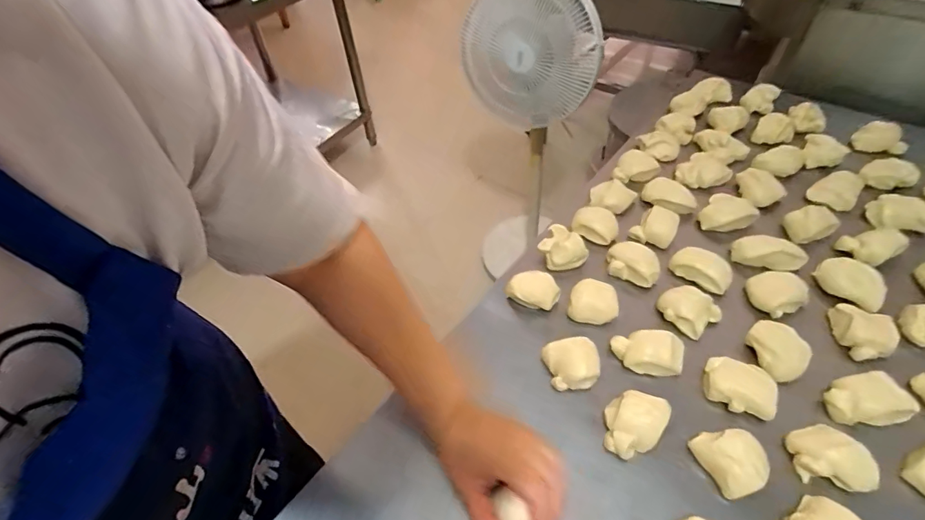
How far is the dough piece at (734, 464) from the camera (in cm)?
45.0
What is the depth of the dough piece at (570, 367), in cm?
52.4
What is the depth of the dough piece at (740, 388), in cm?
50.0
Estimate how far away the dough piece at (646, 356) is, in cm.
52.9
